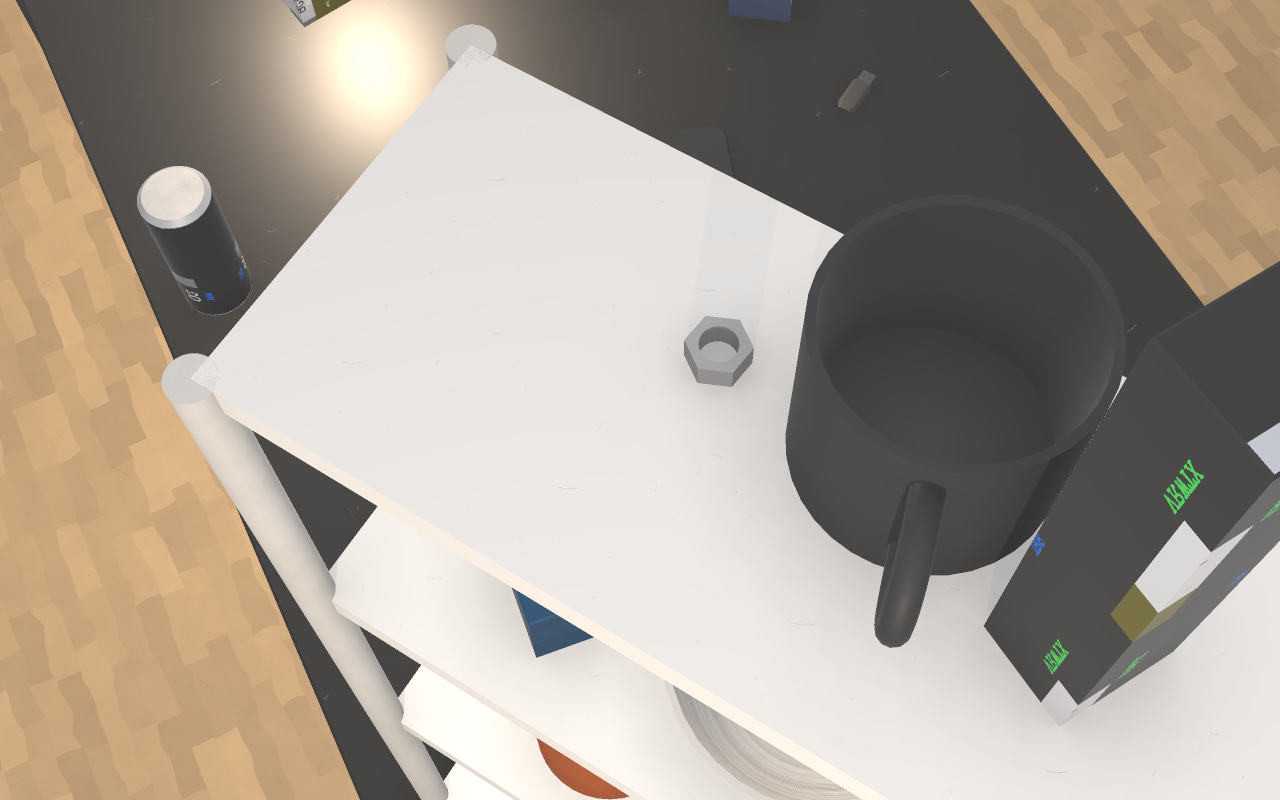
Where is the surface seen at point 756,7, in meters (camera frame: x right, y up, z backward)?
(0.099, 0.335, -1.348)

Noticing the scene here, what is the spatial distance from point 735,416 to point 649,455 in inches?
1.20

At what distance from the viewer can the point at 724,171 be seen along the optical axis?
1282mm

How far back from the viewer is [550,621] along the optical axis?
0.642 m

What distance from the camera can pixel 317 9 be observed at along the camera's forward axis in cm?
135.7

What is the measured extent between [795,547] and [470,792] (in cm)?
63.5

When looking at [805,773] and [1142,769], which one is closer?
[1142,769]

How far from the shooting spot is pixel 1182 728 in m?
0.455

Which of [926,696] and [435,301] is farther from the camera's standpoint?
[435,301]

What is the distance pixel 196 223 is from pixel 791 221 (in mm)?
702

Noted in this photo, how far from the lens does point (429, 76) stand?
1.339 metres

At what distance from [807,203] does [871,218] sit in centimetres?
84.4

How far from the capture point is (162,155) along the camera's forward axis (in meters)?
1.307

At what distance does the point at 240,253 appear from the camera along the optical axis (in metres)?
1.215

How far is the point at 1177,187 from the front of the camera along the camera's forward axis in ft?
6.694

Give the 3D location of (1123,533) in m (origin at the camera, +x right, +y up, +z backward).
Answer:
(0.110, -0.030, -0.359)

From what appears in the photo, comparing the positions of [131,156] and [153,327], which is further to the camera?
[153,327]
